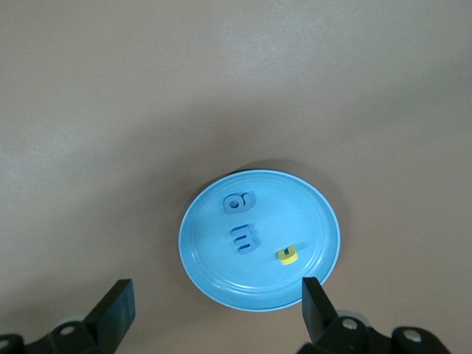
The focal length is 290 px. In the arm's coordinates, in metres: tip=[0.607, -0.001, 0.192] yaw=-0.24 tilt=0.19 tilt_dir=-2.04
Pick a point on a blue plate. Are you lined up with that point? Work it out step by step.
Blue plate: pixel (259, 231)
Going straight down, the gripper lands at: (233, 182)
Error right in the image ≈ 0.032 m
Error up in the image ≈ -0.069 m
Image right, in the arm's axes = (cos(yaw), sin(yaw)) = (cos(-0.24), sin(-0.24)) = (0.971, -0.238)
Image up, in the arm's axes = (-sin(yaw), cos(yaw)) = (0.238, 0.971)
Move = error right · image right + error up · image up = 0.032 · (0.971, -0.238) + (-0.069) · (0.238, 0.971) = (0.015, -0.075) m
Target = tip + move = (0.607, -0.001) + (0.015, -0.075) = (0.622, -0.076) m
Length of the move = √(0.015² + (-0.075)²) = 0.076 m
Lined up (within 0.02 m)? 0.076 ≥ 0.02, so no
